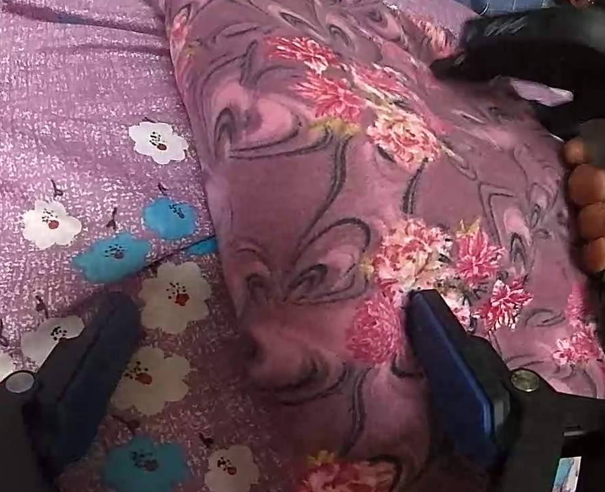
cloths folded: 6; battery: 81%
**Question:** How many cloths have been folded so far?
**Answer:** 6 cloths have been folded so far.

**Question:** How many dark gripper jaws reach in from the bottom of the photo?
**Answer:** Two jaws

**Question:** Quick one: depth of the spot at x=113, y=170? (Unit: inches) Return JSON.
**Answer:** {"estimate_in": 5.3}

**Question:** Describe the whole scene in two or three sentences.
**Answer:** Two gripper jaws reach in over a mauve fabric item printed with pink flowers and dark swirls. It rests on a purple cloth decorated with white and blue flowers. At the upper right, part of a hand is visible next to a black device.

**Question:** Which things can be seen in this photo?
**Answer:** There is a mauve floral fabric item, a purple cloth with white and blue flowers, two gripper jaws, a black device and part of a hand.

